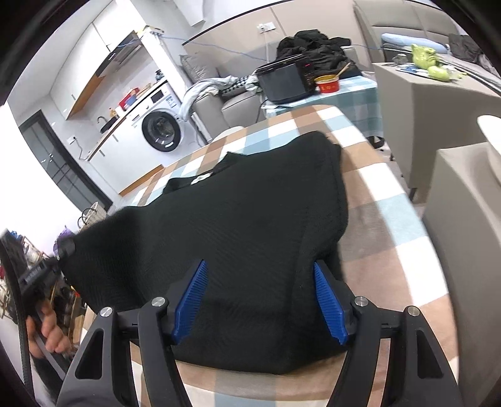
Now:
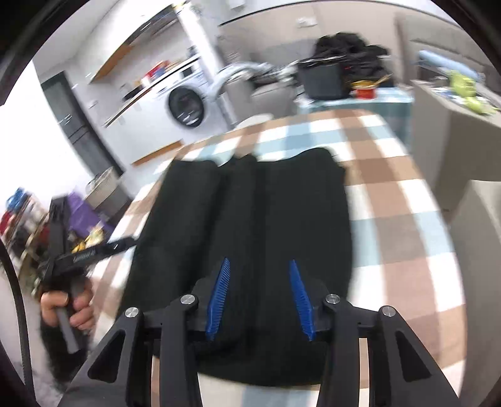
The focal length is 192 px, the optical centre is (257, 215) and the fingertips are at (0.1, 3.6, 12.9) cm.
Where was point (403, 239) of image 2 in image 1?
[369, 230]
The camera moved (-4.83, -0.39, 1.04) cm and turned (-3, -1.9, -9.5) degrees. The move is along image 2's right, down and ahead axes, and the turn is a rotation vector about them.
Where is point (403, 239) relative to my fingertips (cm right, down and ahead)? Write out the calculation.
Match in image 1: (369, 230)
Lens distortion: too large to triangulate
Depth by eye: about 16.8 cm
Right of the camera: about 16.3 cm
Down from the camera: about 2.7 cm
Offset = (right, down, depth) - fingertips = (16.3, 2.7, 16.8) - (0.1, 3.6, 12.9) = (16.2, -0.9, 3.9) cm
Between the fingers? no
